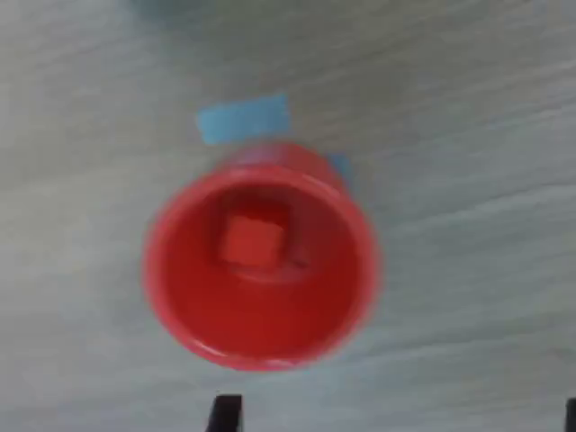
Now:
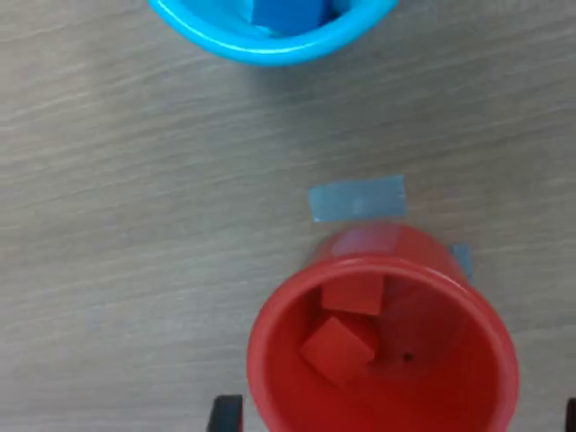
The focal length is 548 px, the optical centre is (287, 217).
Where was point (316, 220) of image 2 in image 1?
[206, 143]
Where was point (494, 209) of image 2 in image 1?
[365, 121]
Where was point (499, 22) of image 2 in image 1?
out of view
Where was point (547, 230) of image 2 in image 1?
[411, 138]
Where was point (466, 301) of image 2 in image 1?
[332, 198]
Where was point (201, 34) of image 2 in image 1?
out of view
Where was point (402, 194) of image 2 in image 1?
[284, 113]
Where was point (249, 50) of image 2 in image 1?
out of view
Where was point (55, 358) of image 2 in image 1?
out of view
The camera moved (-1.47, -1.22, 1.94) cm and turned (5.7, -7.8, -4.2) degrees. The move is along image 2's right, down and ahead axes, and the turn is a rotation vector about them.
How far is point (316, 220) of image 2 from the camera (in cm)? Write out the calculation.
In image 1: (206, 143)
Lens distortion: small
Without the rotation = (206, 143) rotated by (-5.7, 7.8, 4.2) degrees = (285, 196)
Shift in x = 285 - 316 = -31 px
Pixels from centre = 285 - 287 = -2 px
Depth = (focal length × move right - pixels from centre × move ahead) / shift = (548 × (-1.47) - (-2) × 1.94) / (-31) = (-805.56 - (-3.88)) / (-31) = -801.68 / (-31) = 25.9 cm
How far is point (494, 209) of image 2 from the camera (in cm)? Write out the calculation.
In image 1: (365, 121)
Lens distortion: small
Without the rotation = (365, 121) rotated by (-5.7, 7.8, 4.2) degrees = (447, 183)
Shift in x = 447 - 494 = -47 px
Pixels from centre = 447 - 287 = 160 px
Depth = (focal length × move right - pixels from centre × move ahead) / shift = (548 × (-1.47) - 160 × 1.94) / (-47) = (-805.56 - 310.4) / (-47) = -1115.96 / (-47) = 23.7 cm
